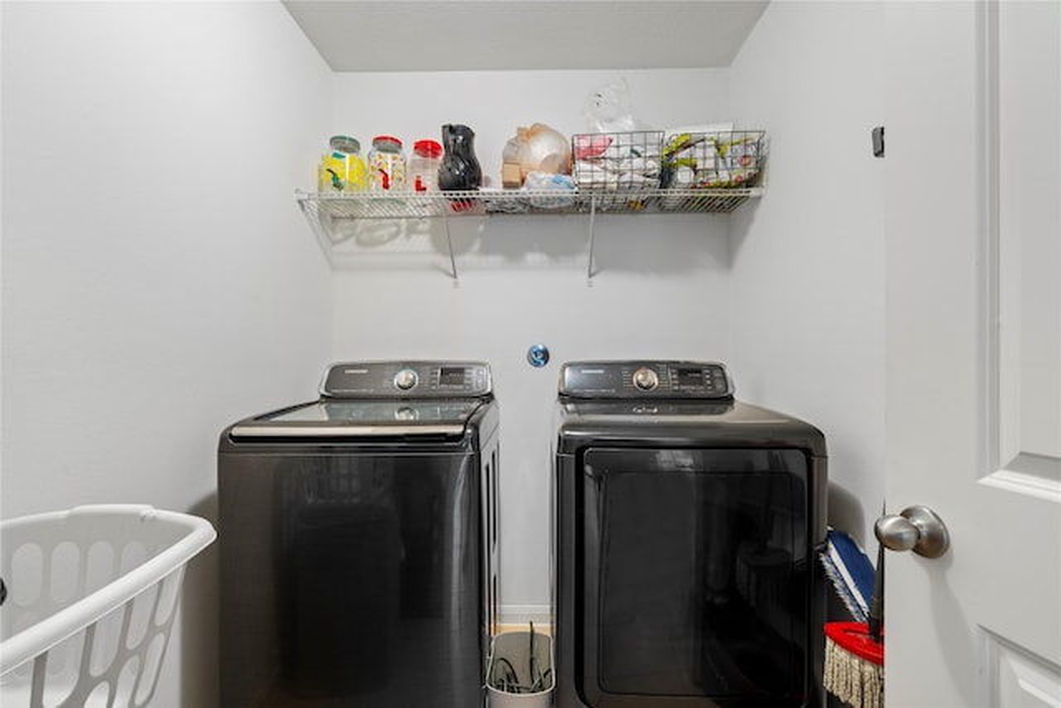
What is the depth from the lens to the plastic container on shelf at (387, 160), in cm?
194.3
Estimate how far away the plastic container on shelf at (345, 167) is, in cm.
191.7
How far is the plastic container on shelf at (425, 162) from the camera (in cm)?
201.2
